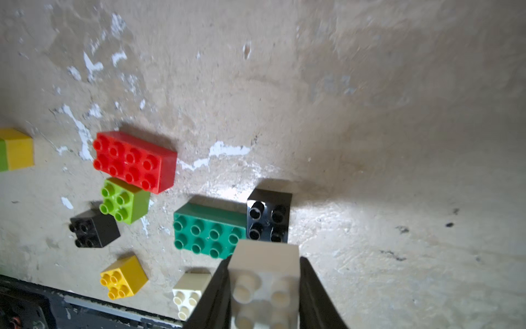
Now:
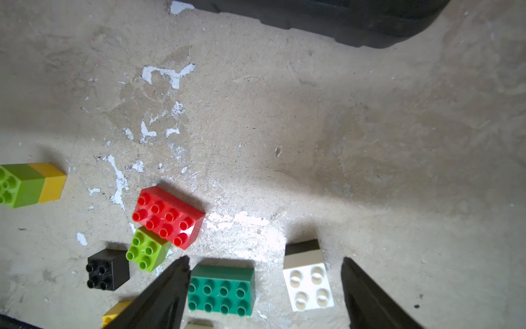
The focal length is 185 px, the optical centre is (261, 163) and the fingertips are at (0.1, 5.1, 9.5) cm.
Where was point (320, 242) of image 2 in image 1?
[315, 163]
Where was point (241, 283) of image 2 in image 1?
[234, 228]
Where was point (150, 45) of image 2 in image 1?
out of view
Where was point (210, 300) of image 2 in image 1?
[198, 242]
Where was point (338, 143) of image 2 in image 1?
[328, 15]
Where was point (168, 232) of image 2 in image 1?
[133, 176]
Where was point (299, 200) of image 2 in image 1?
[283, 113]
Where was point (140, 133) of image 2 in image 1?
[86, 69]
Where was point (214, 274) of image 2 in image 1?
[200, 214]
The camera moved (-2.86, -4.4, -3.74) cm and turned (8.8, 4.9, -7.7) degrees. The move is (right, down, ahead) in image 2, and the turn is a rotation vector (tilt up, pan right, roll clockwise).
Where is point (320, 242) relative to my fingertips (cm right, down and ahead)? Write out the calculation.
Same point in image 1: (315, 163)
Lens distortion: small, but non-square pixels can throw off triangulation
Estimated depth ≈ 17.5 cm
Right of the camera ≈ 5.6 cm
Down from the camera ≈ 6.9 cm
Offset = (right, down, depth) − fingertips = (5.6, 6.9, 17.5) − (0.1, 5.1, 9.5) = (5.5, 1.8, 8.0) cm
Between the fingers? no
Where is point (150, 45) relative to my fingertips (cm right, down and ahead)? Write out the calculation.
Same point in image 1: out of view, so can't triangulate
Estimated depth ≈ 19.2 cm
Right of the camera ≈ -11.5 cm
Down from the camera ≈ -11.5 cm
Offset = (right, down, depth) − fingertips = (-11.5, -11.5, 19.2) − (0.1, 5.1, 9.5) = (-11.6, -16.6, 9.7) cm
Between the fingers? no
